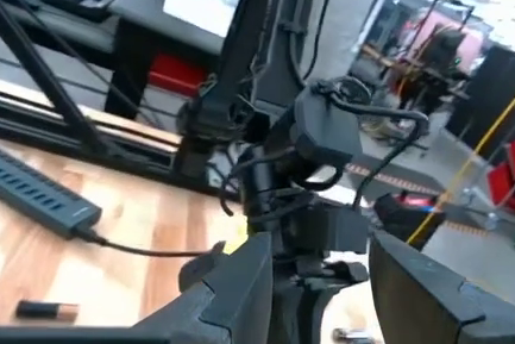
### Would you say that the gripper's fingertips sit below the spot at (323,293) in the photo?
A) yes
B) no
B

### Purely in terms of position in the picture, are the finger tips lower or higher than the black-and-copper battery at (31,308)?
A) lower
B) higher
B

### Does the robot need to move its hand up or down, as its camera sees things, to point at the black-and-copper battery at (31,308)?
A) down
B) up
A

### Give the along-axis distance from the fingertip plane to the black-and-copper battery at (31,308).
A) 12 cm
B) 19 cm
B

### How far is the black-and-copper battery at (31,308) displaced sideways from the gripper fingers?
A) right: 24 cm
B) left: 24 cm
B

